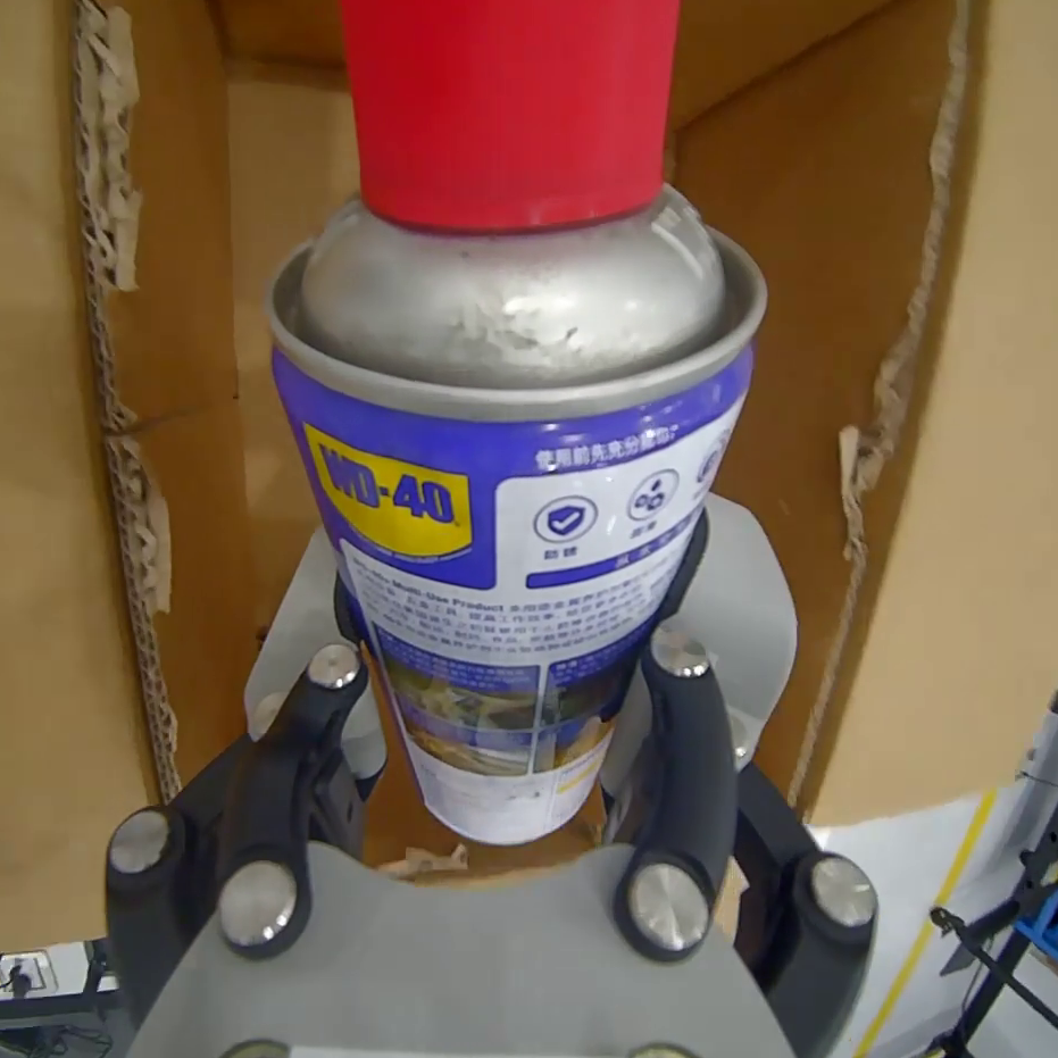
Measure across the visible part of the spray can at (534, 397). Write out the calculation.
Real size ≈ 5.9 cm
Opposite edges: (281, 397), (743, 397)
Size in pixels = 743 - 281 = 462 px
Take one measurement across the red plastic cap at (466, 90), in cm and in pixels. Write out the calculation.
Real size ≈ 3.3 cm
Opposite edges: (352, 90), (668, 90)
Size in pixels = 668 - 352 = 316 px
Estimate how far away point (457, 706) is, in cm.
9.7
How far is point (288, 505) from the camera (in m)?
0.271
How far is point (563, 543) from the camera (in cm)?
6.9
